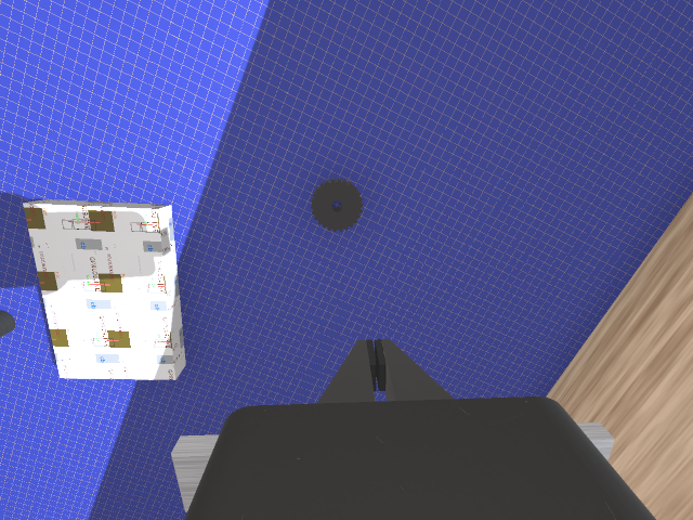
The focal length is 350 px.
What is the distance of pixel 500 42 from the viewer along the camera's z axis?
0.900ft

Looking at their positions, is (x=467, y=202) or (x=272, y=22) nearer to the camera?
(x=272, y=22)

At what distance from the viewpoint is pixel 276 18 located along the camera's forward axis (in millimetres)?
263

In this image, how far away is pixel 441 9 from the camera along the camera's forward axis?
266 millimetres

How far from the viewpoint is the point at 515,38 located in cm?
27.4

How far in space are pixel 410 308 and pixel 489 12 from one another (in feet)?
0.82

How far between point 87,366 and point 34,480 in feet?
0.61

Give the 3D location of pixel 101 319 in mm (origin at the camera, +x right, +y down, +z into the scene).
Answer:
(-209, 50, 298)

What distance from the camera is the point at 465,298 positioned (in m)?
0.34

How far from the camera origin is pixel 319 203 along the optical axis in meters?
0.28

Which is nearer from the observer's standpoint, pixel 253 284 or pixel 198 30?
pixel 198 30

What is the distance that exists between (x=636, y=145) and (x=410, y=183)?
0.20 m

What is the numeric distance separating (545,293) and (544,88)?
0.600 feet

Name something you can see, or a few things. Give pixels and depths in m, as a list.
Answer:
- box [109, 287]: 0.290 m
- gear [337, 215]: 0.284 m

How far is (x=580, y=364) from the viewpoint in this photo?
0.35 metres

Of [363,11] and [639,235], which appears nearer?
[363,11]

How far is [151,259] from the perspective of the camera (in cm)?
28.5

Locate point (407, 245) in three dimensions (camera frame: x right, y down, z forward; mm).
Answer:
(56, -13, 318)
